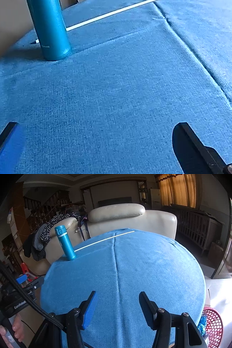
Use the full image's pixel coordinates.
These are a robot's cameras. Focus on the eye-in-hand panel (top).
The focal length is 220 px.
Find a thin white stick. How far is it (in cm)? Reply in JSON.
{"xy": [129, 7], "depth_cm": 62.2}
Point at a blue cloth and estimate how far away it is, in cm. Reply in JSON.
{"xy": [169, 107], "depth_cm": 31.9}
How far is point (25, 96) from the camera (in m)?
0.38
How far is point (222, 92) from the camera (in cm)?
32.1
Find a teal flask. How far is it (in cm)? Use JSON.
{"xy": [45, 7], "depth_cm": 38.8}
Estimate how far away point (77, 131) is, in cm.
30.9
